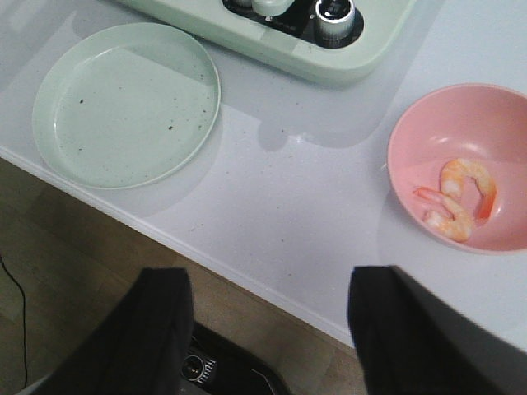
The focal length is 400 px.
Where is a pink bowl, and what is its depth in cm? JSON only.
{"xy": [461, 124], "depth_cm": 33.8}
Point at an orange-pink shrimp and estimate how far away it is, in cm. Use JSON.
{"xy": [450, 223], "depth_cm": 31.7}
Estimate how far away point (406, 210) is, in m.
0.289
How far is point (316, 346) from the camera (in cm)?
102.5
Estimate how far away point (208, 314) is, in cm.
107.8
